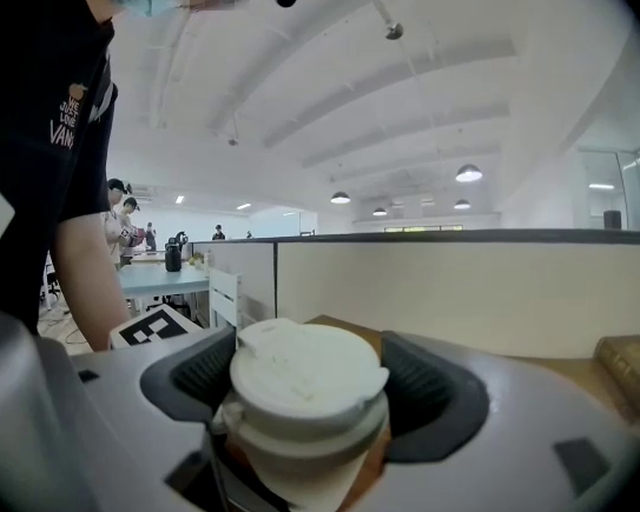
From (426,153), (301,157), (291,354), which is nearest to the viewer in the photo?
(291,354)

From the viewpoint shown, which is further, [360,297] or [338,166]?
[338,166]

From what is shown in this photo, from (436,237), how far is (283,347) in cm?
43.1

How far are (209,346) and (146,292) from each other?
1148 mm

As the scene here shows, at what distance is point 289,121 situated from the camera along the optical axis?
121.45 inches

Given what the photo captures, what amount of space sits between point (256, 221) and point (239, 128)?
9.149ft

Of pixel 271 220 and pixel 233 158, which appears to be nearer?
pixel 233 158

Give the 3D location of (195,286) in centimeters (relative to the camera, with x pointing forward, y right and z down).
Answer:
(93.0, -75.5, 19.8)

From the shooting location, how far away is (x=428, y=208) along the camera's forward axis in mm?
4986

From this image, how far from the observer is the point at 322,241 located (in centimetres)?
60.7

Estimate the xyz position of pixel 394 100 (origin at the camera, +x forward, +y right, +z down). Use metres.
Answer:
(2.399, 1.384, -2.736)

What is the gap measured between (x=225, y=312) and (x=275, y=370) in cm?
87.3

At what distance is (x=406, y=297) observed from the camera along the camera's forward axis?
443 millimetres

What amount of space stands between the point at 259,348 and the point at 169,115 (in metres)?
4.310

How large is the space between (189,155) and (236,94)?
6.155 feet

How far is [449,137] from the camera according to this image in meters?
2.909

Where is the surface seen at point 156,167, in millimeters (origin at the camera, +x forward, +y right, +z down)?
(2638, -3502, -1862)

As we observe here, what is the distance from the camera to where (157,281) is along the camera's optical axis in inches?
32.86

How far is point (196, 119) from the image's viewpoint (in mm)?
2411

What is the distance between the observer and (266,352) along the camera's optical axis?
0.310ft

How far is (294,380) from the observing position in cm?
8.1

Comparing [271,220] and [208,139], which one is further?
[271,220]

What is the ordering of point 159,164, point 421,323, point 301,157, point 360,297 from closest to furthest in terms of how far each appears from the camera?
point 421,323, point 360,297, point 159,164, point 301,157
